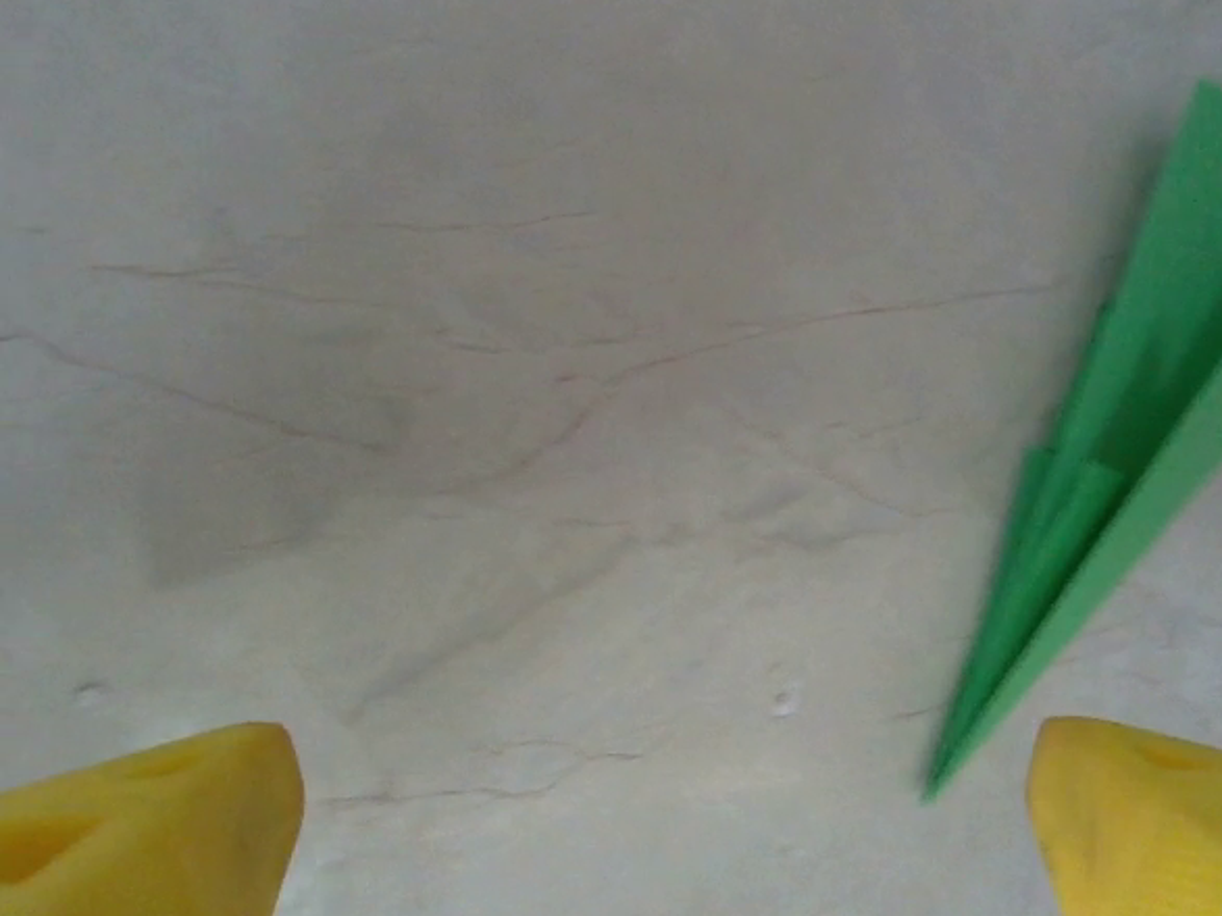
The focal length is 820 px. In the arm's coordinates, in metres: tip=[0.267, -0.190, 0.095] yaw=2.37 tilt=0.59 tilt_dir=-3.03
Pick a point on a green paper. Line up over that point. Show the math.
Green paper: at (1195, 348)
Where the gripper would land: (508, 628)
Gap right in the picture ≈ 0.184 m
Gap up in the picture ≈ 0.062 m
Picture right, in the arm's axes = (cos(yaw), sin(yaw)) = (cos(2.37), sin(2.37)) = (-0.717, 0.697)
Picture up, in the arm's axes = (-sin(yaw), cos(yaw)) = (-0.697, -0.717)
Move = gap right · picture right + gap up · picture up = 0.184 · (-0.717, 0.697) + 0.062 · (-0.697, -0.717) = (-0.175, 0.084) m
Target = tip + move = (0.267, -0.190) + (-0.175, 0.084) = (0.092, -0.106) m
Distance to move = √((-0.175)² + 0.084²) = 0.194 m
Lined up before the move (within 0.02 m)? 0.194 ≥ 0.02, so no
